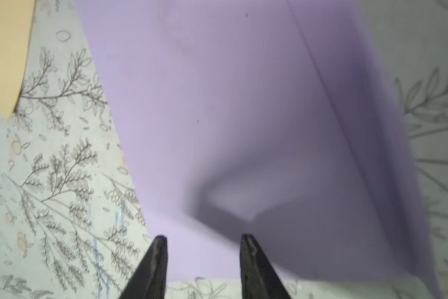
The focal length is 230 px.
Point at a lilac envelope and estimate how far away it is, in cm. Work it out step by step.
Location: (260, 128)
Endpoints: (121, 142), (377, 58)
Apparent size = √((377 - 121)² + (142 - 58)²) = 269 px
Actual size ≈ 11.3 cm
Depth = focal length × actual size / apparent size = 230 × 11.3 / 269 = 9.7 cm
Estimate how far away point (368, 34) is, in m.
0.076
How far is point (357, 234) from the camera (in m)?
0.086
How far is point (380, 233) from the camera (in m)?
0.083
